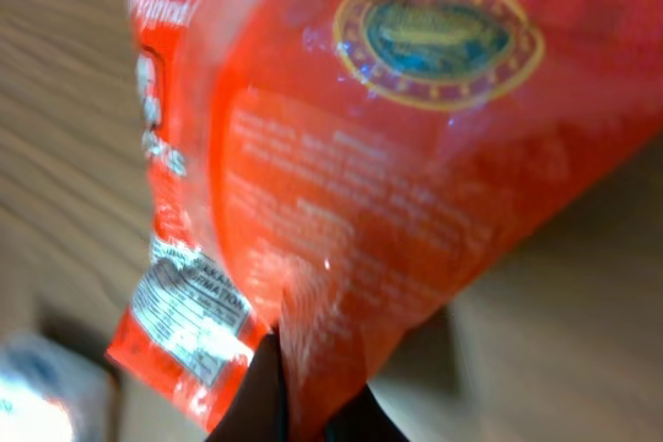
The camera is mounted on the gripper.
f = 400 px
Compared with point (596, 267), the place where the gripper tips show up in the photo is lower.
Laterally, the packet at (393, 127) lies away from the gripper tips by 2.0 cm to the right.
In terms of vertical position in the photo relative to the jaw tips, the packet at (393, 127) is further up.
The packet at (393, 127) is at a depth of 7.7 cm.
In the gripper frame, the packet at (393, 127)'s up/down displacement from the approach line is 5.5 cm up.
